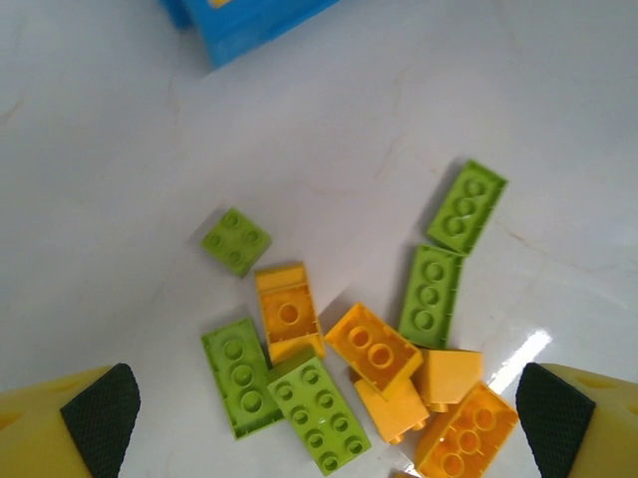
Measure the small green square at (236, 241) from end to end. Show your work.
Actual size ≈ 3.4 cm
Edge pixels: (214, 224), (258, 259)
Size in pixels = √((258 - 214)² + (259 - 224)²) = 56 px
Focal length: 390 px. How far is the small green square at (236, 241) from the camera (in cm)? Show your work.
Depth = focal length · actual size / size in pixels = 390 · 3.4 / 56 = 23.7 cm
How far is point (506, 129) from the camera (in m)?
0.293
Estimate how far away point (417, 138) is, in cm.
28.6
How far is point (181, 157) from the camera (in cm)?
27.1
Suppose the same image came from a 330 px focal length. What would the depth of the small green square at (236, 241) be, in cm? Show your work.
Depth = focal length · actual size / size in pixels = 330 · 3.4 / 56 = 20.0 cm
